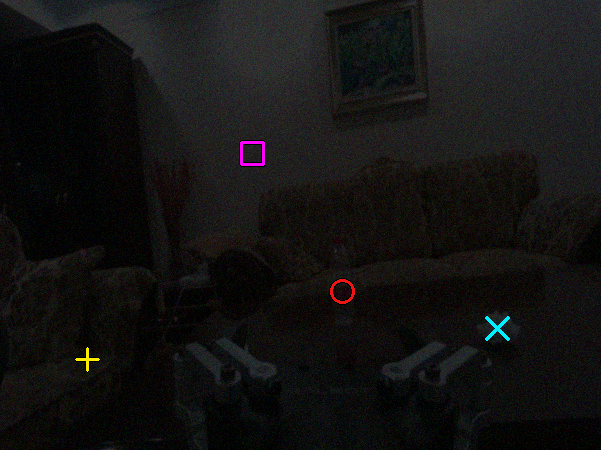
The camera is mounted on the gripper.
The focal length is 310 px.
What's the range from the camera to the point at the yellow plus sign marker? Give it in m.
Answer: 1.12 m
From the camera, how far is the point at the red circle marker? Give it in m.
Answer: 0.90 m
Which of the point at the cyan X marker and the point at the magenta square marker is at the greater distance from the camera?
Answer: the point at the magenta square marker
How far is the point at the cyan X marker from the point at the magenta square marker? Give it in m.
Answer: 2.26 m
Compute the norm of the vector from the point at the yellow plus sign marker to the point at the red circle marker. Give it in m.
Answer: 0.97 m
